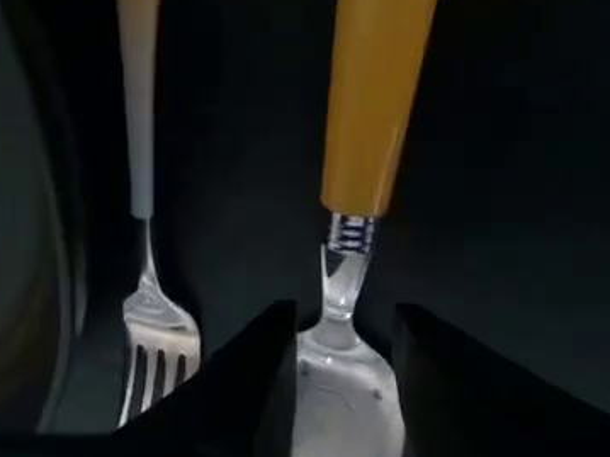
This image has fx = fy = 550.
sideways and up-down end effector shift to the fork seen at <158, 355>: left by 47 millimeters and down by 21 millimeters
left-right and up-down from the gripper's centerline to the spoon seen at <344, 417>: left by 1 millimeter and down by 31 millimeters
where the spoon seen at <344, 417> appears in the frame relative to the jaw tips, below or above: below
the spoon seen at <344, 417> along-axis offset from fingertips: 13 millimeters
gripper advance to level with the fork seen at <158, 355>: 25 millimeters
